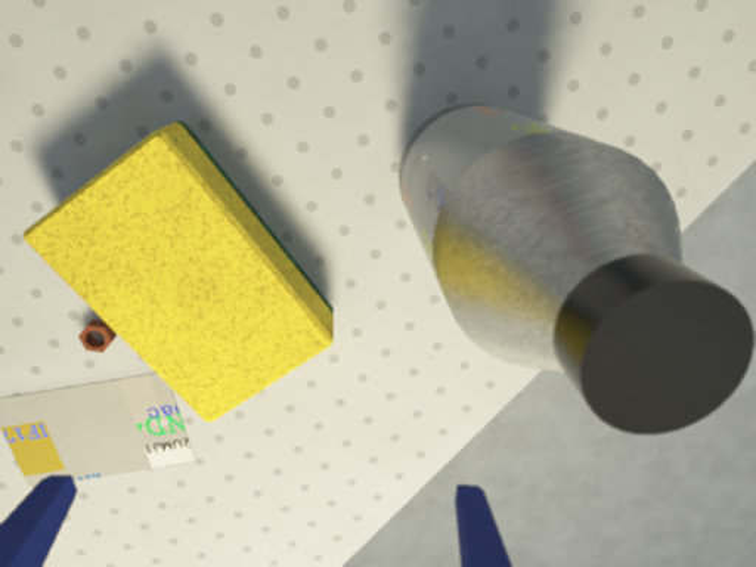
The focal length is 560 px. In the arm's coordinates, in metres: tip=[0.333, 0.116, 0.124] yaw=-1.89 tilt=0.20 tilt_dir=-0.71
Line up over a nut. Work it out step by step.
Nut: pixel (95, 343)
Spot straight below the gripper: (304, 255)
Error right in the picture ≈ -0.097 m
Error up in the picture ≈ -0.041 m
Picture right, in the arm's axes = (cos(yaw), sin(yaw)) = (cos(-1.89), sin(-1.89)) = (-0.314, -0.949)
Picture up, in the arm's axes = (-sin(yaw), cos(yaw)) = (0.949, -0.314)
Move = error right × picture right + error up × picture up = -0.097 × (-0.314, -0.949) + (-0.041) × (0.949, -0.314) = (-0.008, 0.105) m
Target = tip + move = (0.333, 0.116) + (-0.008, 0.105) = (0.325, 0.221) m
Length of the move = √((-0.008)² + 0.105²) = 0.105 m
Lined up already (within 0.02 m)? 0.105 ≥ 0.02, so no
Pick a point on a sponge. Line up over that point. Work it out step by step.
Sponge: pixel (186, 272)
Spot straight below the gripper: (304, 255)
Error right in the picture ≈ -0.044 m
Error up in the picture ≈ 0.005 m (measured parallel to the ground, though from here the point appears below the landing spot)
Picture right, in the arm's axes = (cos(yaw), sin(yaw)) = (cos(-1.89), sin(-1.89)) = (-0.314, -0.949)
Picture up, in the arm's axes = (-sin(yaw), cos(yaw)) = (0.949, -0.314)
Move = error right × picture right + error up × picture up = -0.044 × (-0.314, -0.949) + 0.005 × (0.949, -0.314) = (0.019, 0.040) m
Target = tip + move = (0.333, 0.116) + (0.019, 0.040) = (0.352, 0.156) m
Length of the move = √(0.019² + 0.040²) = 0.044 m
Lined up already (within 0.02 m)? 0.044 ≥ 0.02, so no
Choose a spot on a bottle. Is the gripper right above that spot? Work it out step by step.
Bottle: pixel (555, 248)
Spot straight below the gripper: (304, 255)
Error right in the picture ≈ 0.059 m
Error up in the picture ≈ 0.049 m
Picture right, in the arm's axes = (cos(yaw), sin(yaw)) = (cos(-1.89), sin(-1.89)) = (-0.314, -0.949)
Picture up, in the arm's axes = (-sin(yaw), cos(yaw)) = (0.949, -0.314)
Move = error right × picture right + error up × picture up = 0.059 × (-0.314, -0.949) + 0.049 × (0.949, -0.314) = (0.028, -0.071) m
Target = tip + move = (0.333, 0.116) + (0.028, -0.071) = (0.361, 0.045) m
Length of the move = √(0.028² + (-0.071)²) = 0.076 m
Lined up (within 0.02 m)? 0.076 ≥ 0.02, so no
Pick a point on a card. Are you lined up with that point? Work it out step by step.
Card: pixel (96, 428)
Spot straight below the gripper: (304, 255)
Error right in the picture ≈ -0.105 m
Error up in the picture ≈ -0.090 m
Picture right, in the arm's axes = (cos(yaw), sin(yaw)) = (cos(-1.89), sin(-1.89)) = (-0.314, -0.949)
Picture up, in the arm's axes = (-sin(yaw), cos(yaw)) = (0.949, -0.314)
Move = error right × picture right + error up × picture up = -0.105 × (-0.314, -0.949) + (-0.090) × (0.949, -0.314) = (-0.052, 0.128) m
Target = tip + move = (0.333, 0.116) + (-0.052, 0.128) = (0.281, 0.244) m
Length of the move = √((-0.052)² + 0.128²) = 0.138 m
Lined up (within 0.02 m)? 0.138 ≥ 0.02, so no
